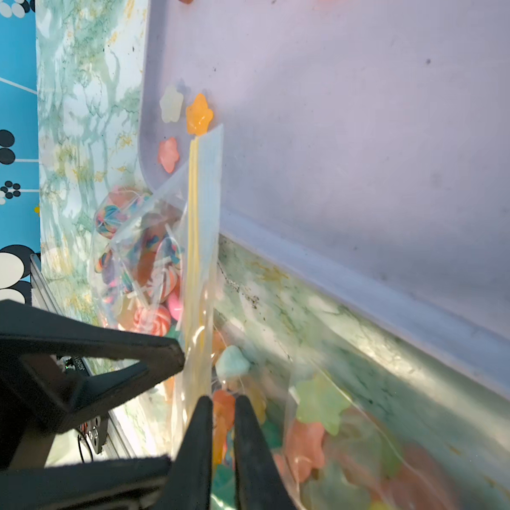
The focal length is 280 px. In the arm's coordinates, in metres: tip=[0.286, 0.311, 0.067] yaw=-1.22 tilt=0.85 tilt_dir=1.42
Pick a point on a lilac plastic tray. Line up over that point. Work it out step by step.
Lilac plastic tray: pixel (415, 181)
Going straight down, the gripper lands at: (305, 354)
Offset right in the picture ≈ 0.040 m
Offset up in the picture ≈ 0.073 m
Picture right, in the arm's axes = (cos(yaw), sin(yaw)) = (cos(-1.22), sin(-1.22)) = (0.344, -0.939)
Picture up, in the arm's axes = (-sin(yaw), cos(yaw)) = (0.939, 0.344)
Move = offset right × picture right + offset up × picture up = 0.040 × (0.344, -0.939) + 0.073 × (0.939, 0.344) = (0.082, -0.012) m
Target = tip + move = (0.286, 0.311) + (0.082, -0.012) = (0.368, 0.299) m
Length of the move = √(0.082² + (-0.012)²) = 0.083 m
Lined up to begin with (within 0.02 m)? 0.083 ≥ 0.02, so no
